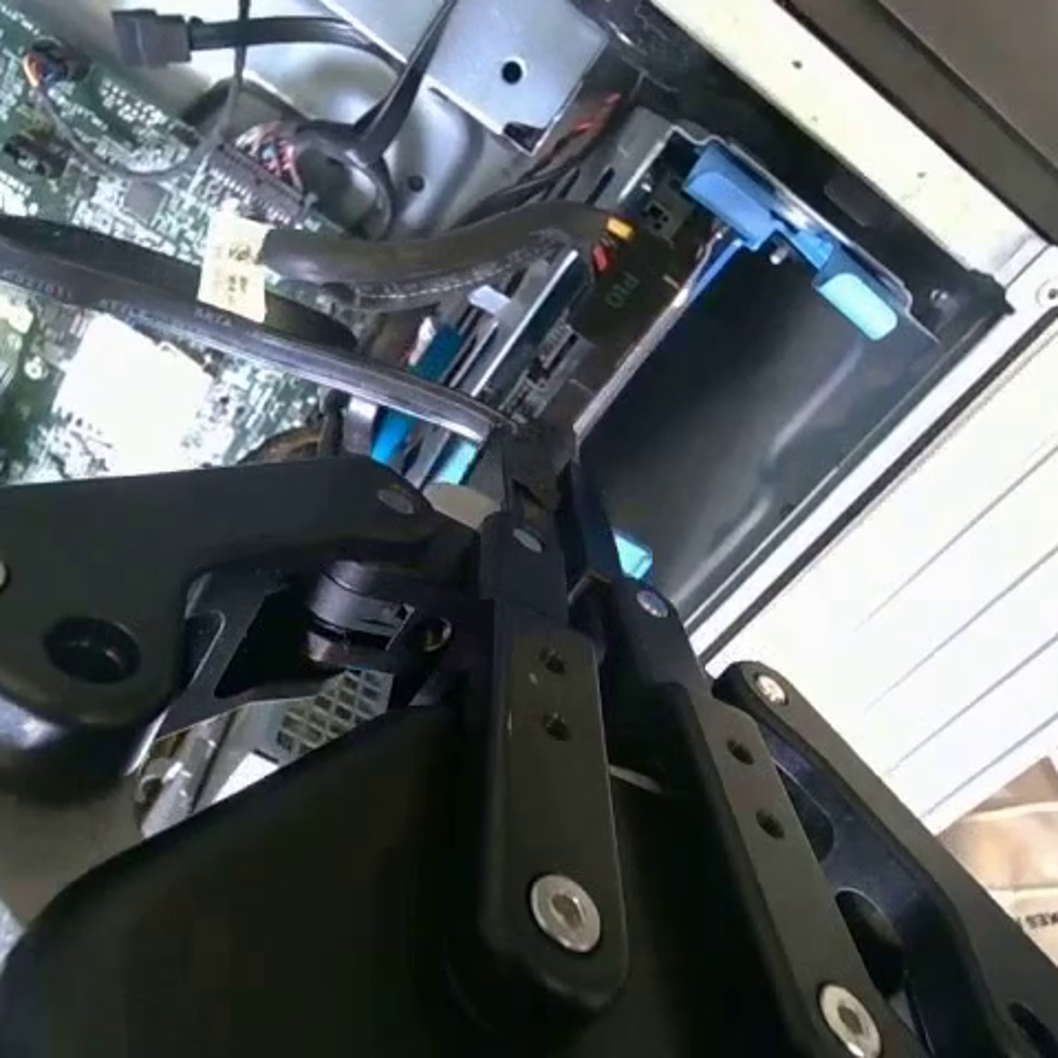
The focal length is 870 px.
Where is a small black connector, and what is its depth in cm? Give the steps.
Position in the image: (150, 38)
Edges: (117, 38), (188, 38)
Size in the image = 188 - 117 = 71 px
Physical size ≈ 1.9 cm
Depth = focal length × physical size / size in the image = 870 × 1.9 / 71 = 23.3 cm
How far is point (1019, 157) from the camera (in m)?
0.139
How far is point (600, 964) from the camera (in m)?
0.062
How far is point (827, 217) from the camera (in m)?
0.158
